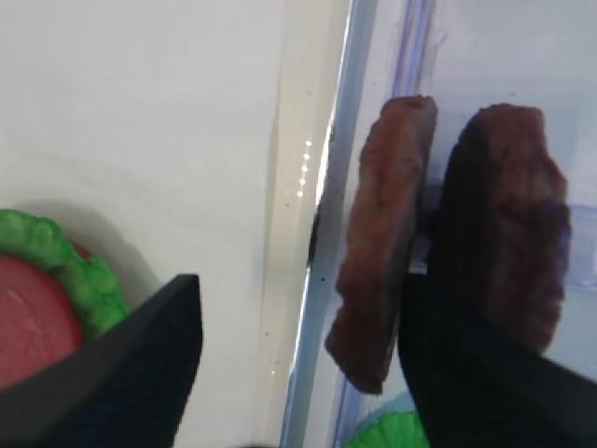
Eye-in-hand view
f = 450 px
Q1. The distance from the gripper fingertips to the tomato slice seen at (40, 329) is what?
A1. Looks like 0.13m.

